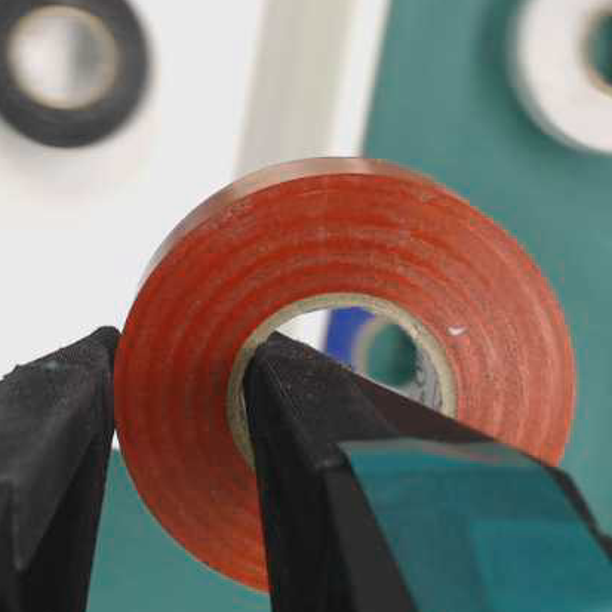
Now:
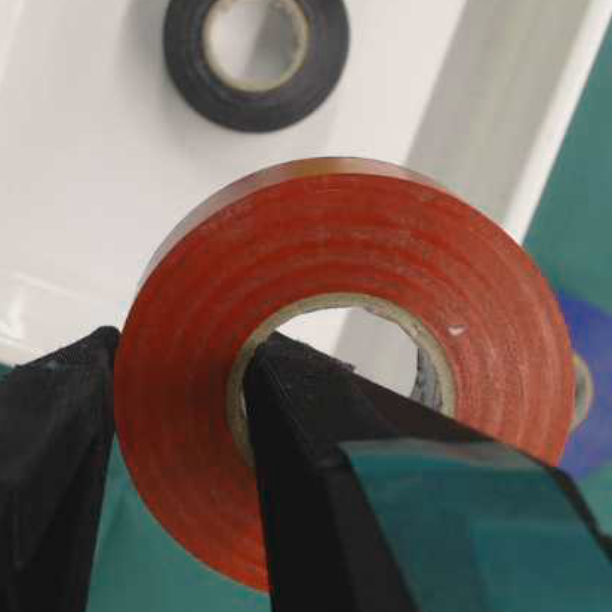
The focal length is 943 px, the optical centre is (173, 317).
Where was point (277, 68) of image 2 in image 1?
[92, 84]
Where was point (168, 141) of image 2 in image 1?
[6, 167]
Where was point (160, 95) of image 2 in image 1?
out of view
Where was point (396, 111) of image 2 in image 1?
[216, 108]
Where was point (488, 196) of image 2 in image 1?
hidden
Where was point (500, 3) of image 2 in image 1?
out of view
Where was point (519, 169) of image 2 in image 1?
[325, 147]
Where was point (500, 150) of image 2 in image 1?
[311, 131]
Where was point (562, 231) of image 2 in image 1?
hidden
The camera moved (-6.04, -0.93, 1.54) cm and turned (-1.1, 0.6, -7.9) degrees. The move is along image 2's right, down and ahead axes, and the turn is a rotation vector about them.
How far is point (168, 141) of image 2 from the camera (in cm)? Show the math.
Match in image 1: (6, 167)
Lens distortion: small
With the camera's turn undone = (6, 167) rotated by (1.1, -0.6, 7.9) degrees = (19, 126)
Shift in x = 19 - 168 = -149 px
Pixels from centre = 19 - 173 = -154 px
Depth = (focal length * move right - pixels from centre * move ahead) / shift = (943 * (-6.04) - (-154) * 1.54) / (-149) = (-5695.72 - (-237.16)) / (-149) = -5458.56 / (-149) = 36.6 cm
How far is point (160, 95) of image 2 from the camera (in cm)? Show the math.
Match in image 1: out of view, so can't triangulate
Depth: about 36.5 cm
